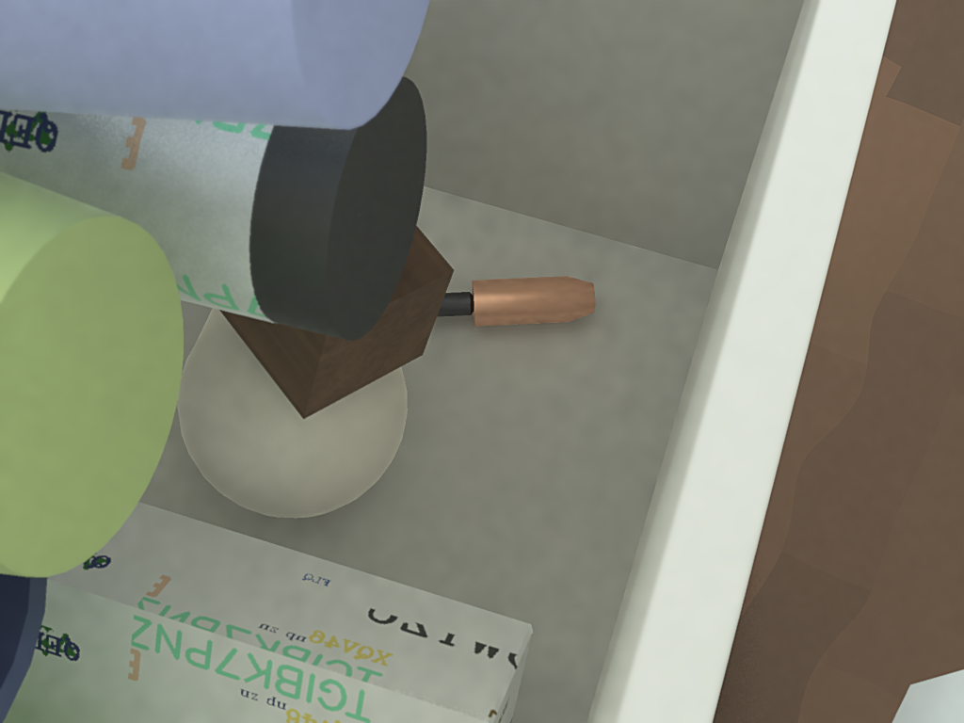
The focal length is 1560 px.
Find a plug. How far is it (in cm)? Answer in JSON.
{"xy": [522, 300], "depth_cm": 41.3}
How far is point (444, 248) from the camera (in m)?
0.433
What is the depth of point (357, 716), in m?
0.317
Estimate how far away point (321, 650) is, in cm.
31.9
